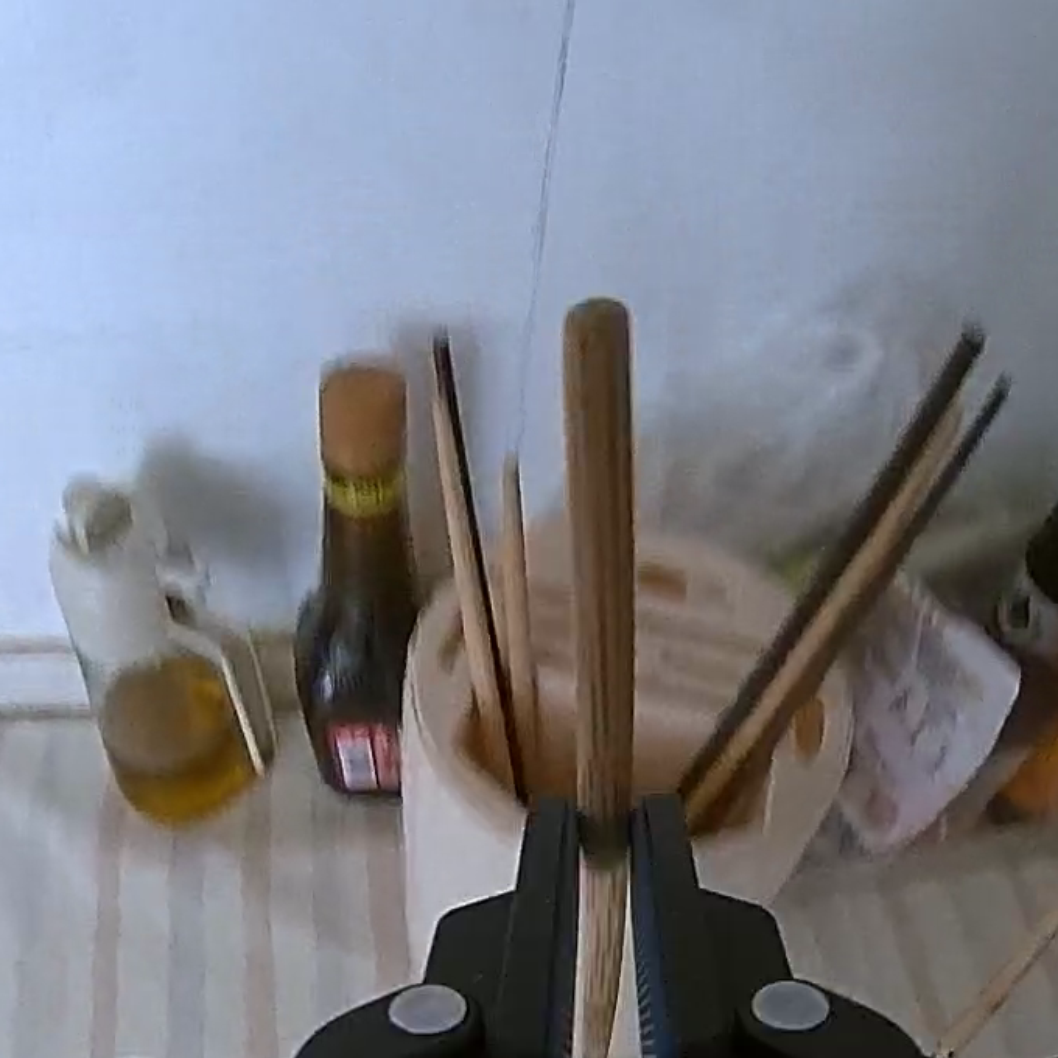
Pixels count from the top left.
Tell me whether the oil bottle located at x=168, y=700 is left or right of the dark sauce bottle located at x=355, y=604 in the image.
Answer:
left
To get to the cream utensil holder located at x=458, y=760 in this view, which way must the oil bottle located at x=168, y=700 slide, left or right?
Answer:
right
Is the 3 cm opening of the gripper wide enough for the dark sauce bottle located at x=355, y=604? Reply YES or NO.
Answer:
NO
